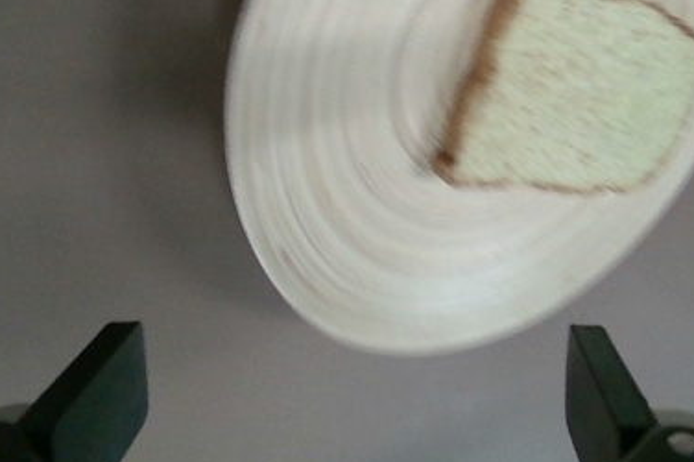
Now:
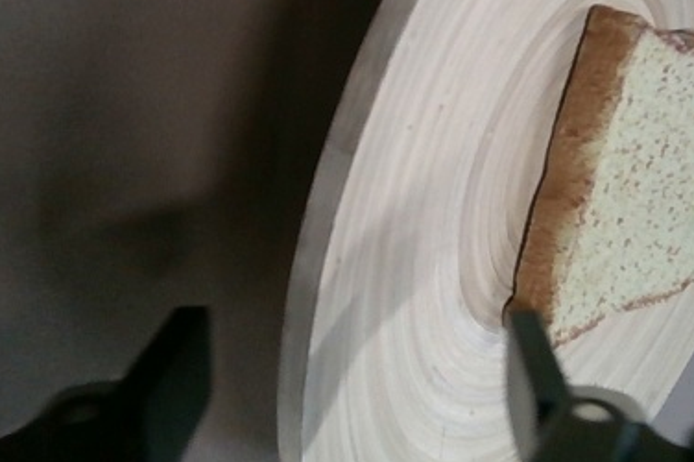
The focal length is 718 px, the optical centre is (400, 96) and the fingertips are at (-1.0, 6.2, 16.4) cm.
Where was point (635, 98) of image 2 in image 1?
[534, 16]
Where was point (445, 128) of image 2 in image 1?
out of view
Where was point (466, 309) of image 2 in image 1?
[395, 137]
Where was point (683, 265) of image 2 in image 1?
[596, 170]
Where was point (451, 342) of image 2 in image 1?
[380, 156]
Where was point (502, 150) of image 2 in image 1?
[429, 32]
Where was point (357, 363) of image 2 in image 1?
[289, 137]
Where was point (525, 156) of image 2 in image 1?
[452, 44]
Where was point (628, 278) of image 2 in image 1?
[536, 159]
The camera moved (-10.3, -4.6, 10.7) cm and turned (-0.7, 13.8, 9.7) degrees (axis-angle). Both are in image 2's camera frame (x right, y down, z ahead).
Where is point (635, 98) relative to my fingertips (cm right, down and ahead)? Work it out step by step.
In image 1: (534, 16)
Lens distortion: small
Without the rotation = (534, 16) rotated by (0.7, -13.8, -9.7) degrees = (344, 2)
Parallax in x = 344 - 635 = -291 px
Pixels from centre = 344 - 400 = -56 px
Depth = (focal length · move right - pixels from centre · move ahead) / parallax = (718 · (-10.3) - (-56) · 10.7) / (-291) = (-7395.4 - (-599.2)) / (-291) = -6796.2 / (-291) = 23.4 cm
Right of the camera = (x - centre x) · depth / focal length = (635 - 400) · 23.4 / 718 = 7.7 cm
Down from the camera = (y - centre y) · depth / focal length = (98 - 96) · 23.4 / 718 = 0.1 cm
From the fingertips = (right, down, depth) - fingertips = (7.7, 0.1, 23.4) - (-1.0, 6.2, 16.4) = (8.7, -6.1, 7.0) cm
If I closed now, would that point be between the fingertips? no
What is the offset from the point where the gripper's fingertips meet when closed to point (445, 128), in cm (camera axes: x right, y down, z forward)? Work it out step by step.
In image 1: out of view, so can't triangulate
Estimated depth ≈ 17.9 cm
Right of the camera = (x - centre x) · depth / focal length = (445 - 400) · 17.9 / 718 = 1.1 cm
Down from the camera = (y - centre y) · depth / focal length = (128 - 96) · 17.9 / 718 = 0.8 cm
From the fingertips = (right, down, depth) - fingertips = (1.1, 0.8, 17.9) - (-1.0, 6.2, 16.4) = (2.1, -5.4, 1.5) cm
If I closed now, would that point be between the fingertips? no
